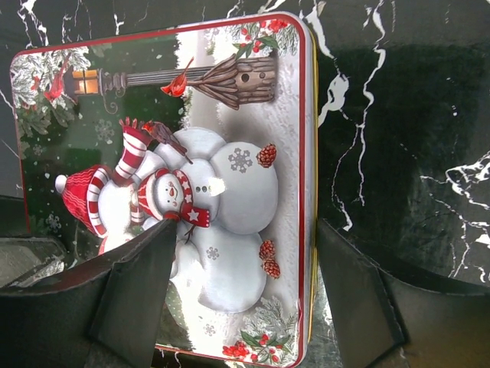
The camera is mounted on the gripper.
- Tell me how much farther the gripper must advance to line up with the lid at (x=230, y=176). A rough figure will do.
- Around 0.01 meters forward.
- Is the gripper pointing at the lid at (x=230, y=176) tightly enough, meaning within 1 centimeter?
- No.
